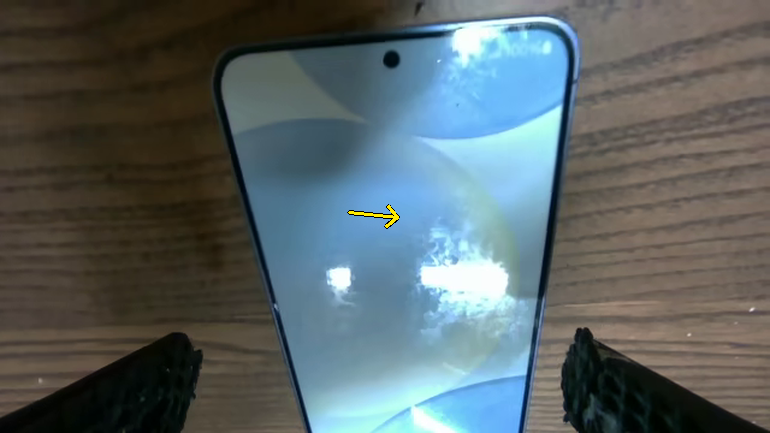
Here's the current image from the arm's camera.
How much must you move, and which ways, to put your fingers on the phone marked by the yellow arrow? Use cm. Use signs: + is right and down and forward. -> [0.4, -3.1, 1.3]
